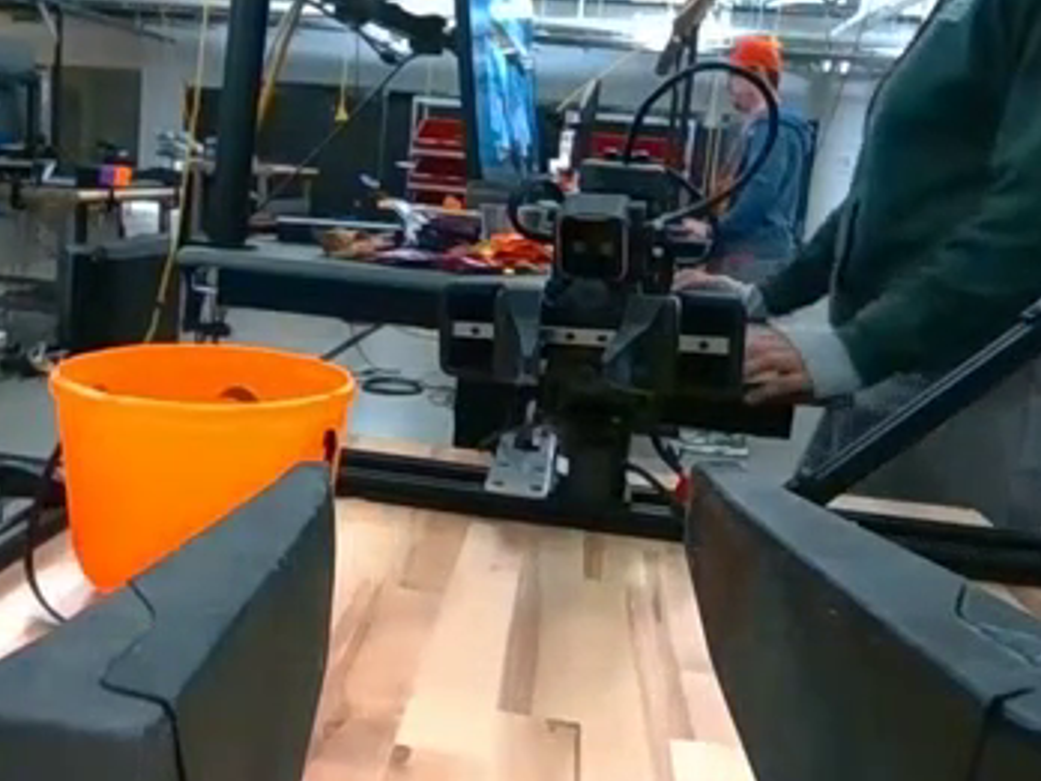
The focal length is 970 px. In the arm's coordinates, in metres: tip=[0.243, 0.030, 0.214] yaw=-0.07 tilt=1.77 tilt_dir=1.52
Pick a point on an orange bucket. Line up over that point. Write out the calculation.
Orange bucket: pixel (189, 417)
Where the gripper would land: below the image
Offset right in the image ≈ -0.131 m
Offset up in the image ≈ 0.395 m
Image right, in the arm's axes = (cos(yaw), sin(yaw)) = (cos(-0.07), sin(-0.07)) = (0.998, -0.070)
Image up, in the arm's axes = (-sin(yaw), cos(yaw)) = (0.070, 0.998)
Move = offset right · image right + offset up · image up = -0.131 · (0.998, -0.070) + 0.395 · (0.070, 0.998) = (-0.103, 0.403) m
Goal = tip + move = (0.243, 0.030) + (-0.103, 0.403) = (0.140, 0.433) m
Length of the move = √((-0.103)² + 0.403²) = 0.416 m
Lined up before moving (within 0.02 m)? 0.416 ≥ 0.02, so no
